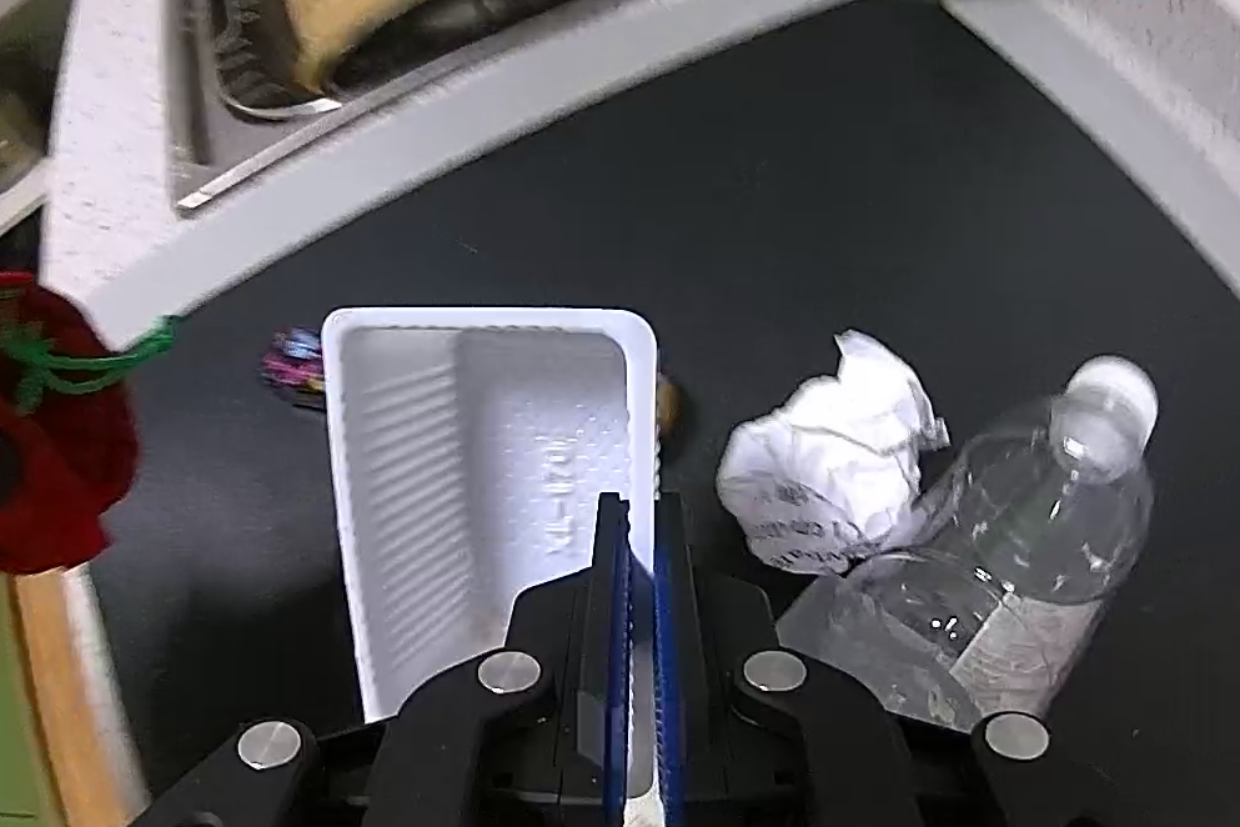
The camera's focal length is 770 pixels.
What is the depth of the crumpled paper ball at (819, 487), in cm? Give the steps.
Actual size: about 6.2 cm
Opposite edges: (749, 551), (925, 392)
Size in pixels = sqrt((925 - 749)^2 + (551 - 392)^2) = 237 px
Distance from the camera = focal length * actual size / size in pixels = 770 * 6.2 / 237 = 20.1 cm
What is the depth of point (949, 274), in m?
0.26
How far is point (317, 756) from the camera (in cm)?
6.5
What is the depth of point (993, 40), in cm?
31.8
